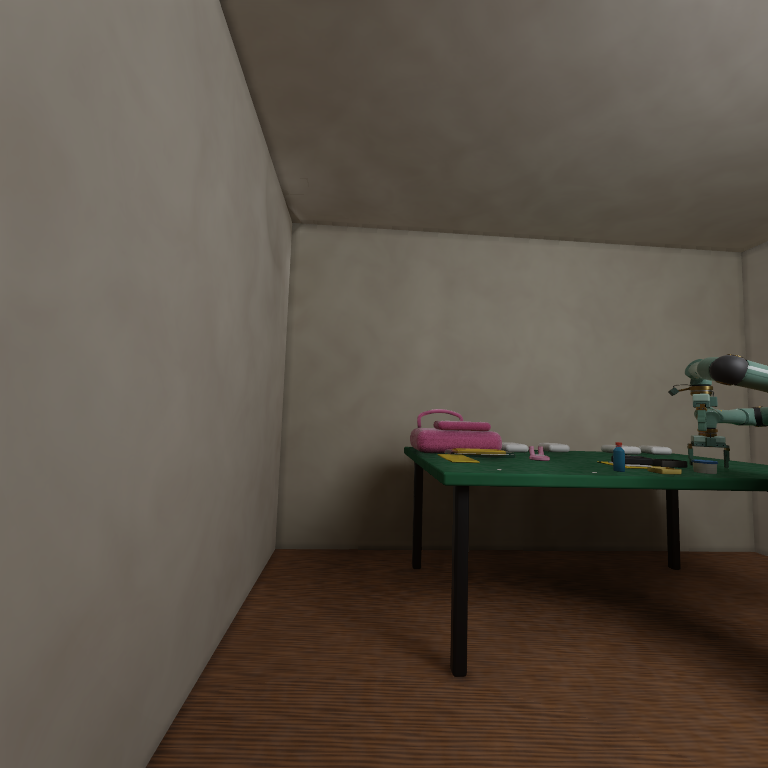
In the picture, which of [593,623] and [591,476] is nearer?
[591,476]

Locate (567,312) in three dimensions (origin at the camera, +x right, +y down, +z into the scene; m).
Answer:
(1.420, -0.553, 2.978)

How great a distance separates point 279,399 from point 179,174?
1.703m

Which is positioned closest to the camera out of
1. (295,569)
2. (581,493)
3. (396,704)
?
(396,704)

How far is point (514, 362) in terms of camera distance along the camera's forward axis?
2.915 meters

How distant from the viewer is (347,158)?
2.129 metres

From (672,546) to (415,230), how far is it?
9.231 feet

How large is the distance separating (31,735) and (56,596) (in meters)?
0.213

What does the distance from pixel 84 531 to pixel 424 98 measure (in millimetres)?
1983

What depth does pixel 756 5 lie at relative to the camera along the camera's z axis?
1292 mm

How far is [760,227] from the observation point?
8.952ft

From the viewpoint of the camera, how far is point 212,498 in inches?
56.70

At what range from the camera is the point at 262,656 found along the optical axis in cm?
150.1

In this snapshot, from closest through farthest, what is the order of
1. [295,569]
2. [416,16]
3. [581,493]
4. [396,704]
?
[396,704] < [416,16] < [295,569] < [581,493]

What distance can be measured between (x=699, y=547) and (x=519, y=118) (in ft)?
10.597

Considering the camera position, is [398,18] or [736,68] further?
[736,68]

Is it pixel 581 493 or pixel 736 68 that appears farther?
pixel 581 493

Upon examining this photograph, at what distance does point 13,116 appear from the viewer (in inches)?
22.44

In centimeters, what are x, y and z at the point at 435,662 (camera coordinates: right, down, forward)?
(20.0, 108.3, 149.7)

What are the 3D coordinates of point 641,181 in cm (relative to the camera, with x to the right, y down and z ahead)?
(150.6, -118.4, 225.1)

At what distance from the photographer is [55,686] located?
694mm

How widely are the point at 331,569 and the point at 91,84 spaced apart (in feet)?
7.774

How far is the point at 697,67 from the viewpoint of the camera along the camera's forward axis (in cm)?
152.2
